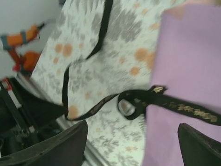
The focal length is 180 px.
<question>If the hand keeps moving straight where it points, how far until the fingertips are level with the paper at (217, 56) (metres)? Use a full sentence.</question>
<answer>The forward offset of the paper at (217, 56) from the gripper's fingertips along the gripper's axis is 0.17 metres.</answer>
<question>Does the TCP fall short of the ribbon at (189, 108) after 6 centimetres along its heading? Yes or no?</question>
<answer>yes</answer>
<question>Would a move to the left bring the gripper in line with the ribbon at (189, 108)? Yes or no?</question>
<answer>no</answer>
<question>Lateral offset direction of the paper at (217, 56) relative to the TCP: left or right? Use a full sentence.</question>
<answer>The side of the gripper that the paper at (217, 56) is on is the right.</answer>
